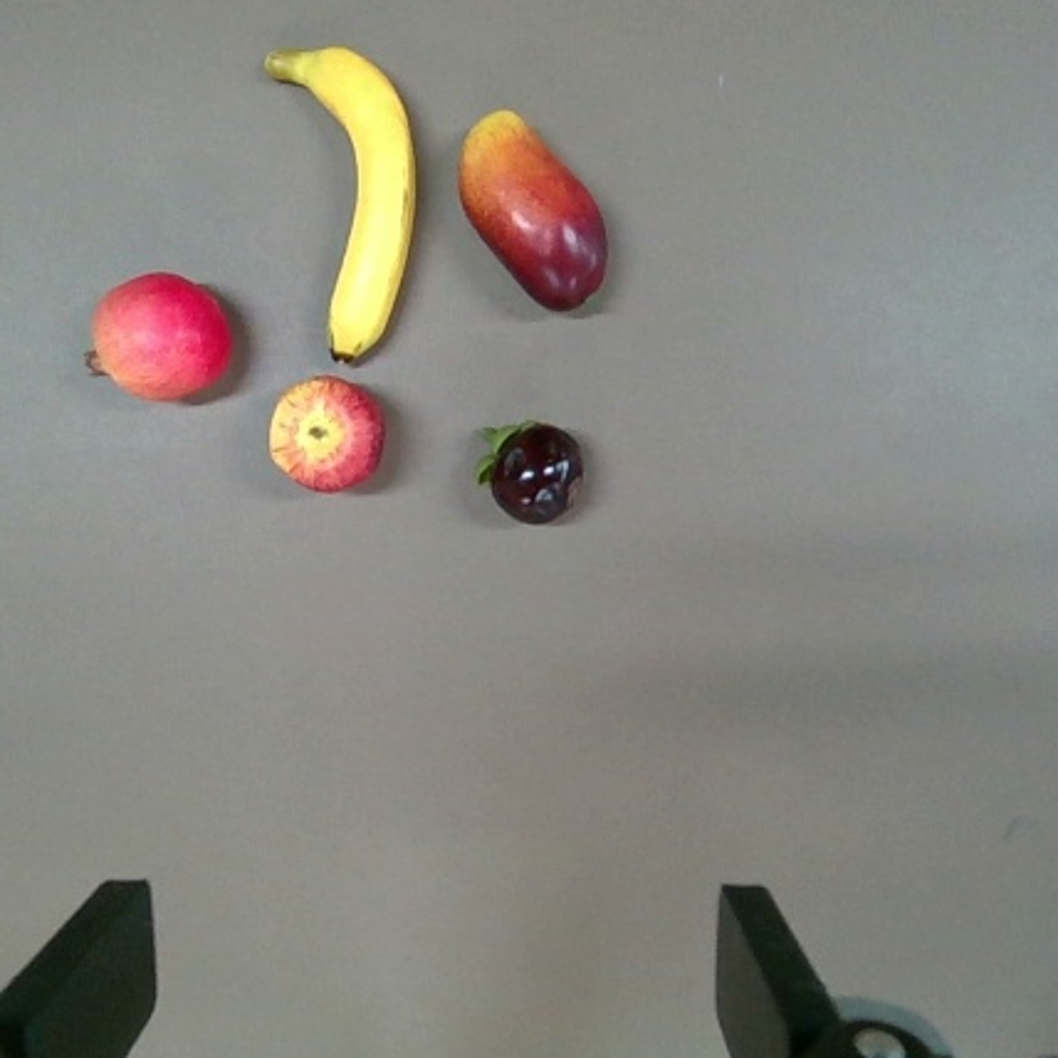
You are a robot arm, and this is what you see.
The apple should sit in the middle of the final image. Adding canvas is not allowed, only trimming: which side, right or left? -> right
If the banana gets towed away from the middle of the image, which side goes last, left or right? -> right
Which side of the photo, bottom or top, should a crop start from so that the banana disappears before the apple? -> top
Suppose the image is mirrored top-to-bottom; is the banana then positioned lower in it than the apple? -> yes
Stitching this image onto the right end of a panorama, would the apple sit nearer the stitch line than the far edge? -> yes
